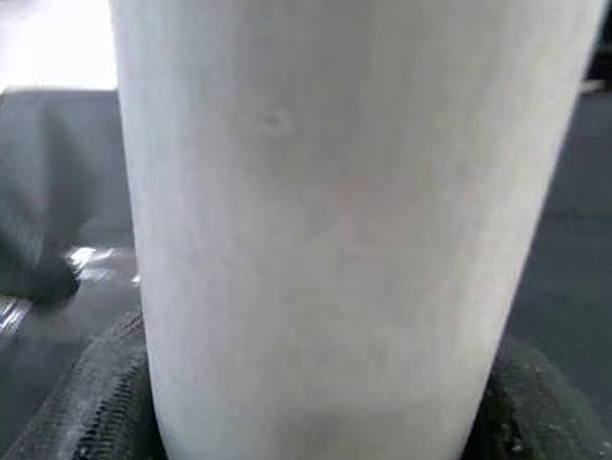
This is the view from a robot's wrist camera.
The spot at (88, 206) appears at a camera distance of 32.6cm.
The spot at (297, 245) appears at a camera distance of 5.0cm.
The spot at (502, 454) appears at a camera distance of 6.5cm.
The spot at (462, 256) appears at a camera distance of 5.2cm.
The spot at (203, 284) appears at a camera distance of 5.3cm.
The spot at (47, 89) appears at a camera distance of 44.0cm.
